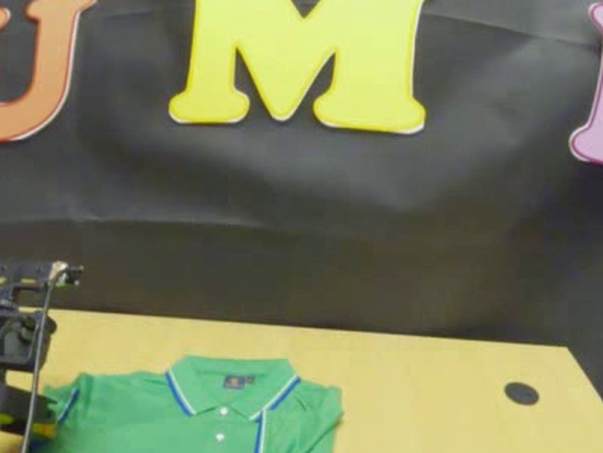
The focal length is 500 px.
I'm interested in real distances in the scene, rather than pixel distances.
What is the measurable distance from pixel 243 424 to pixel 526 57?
2.244 feet

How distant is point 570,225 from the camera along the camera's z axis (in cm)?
68.1

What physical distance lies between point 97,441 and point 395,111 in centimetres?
61.1

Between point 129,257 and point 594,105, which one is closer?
point 594,105

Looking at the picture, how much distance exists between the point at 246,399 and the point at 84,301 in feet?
1.256

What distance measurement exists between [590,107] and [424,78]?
0.824ft

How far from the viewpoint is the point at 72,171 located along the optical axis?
711 millimetres

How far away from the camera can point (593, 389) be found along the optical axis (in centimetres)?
62.7

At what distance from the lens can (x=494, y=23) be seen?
61.4 cm

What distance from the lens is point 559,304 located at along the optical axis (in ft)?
2.385

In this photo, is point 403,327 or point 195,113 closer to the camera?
point 195,113

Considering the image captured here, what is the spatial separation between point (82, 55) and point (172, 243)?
15.02 inches

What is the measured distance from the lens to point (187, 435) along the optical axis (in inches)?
19.63

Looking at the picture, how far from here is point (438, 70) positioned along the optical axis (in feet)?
2.111

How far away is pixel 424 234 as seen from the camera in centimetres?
71.0

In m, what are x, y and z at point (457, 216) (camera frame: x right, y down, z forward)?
(0.227, -0.024, 0.696)

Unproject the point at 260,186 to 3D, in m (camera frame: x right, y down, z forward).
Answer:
(-0.059, -0.068, 0.707)

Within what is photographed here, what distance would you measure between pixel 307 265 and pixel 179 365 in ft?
0.833

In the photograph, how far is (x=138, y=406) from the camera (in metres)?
0.542

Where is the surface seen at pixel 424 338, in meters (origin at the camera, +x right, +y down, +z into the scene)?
(0.204, 0.204, 0.768)

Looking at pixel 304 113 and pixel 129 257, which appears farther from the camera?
pixel 129 257
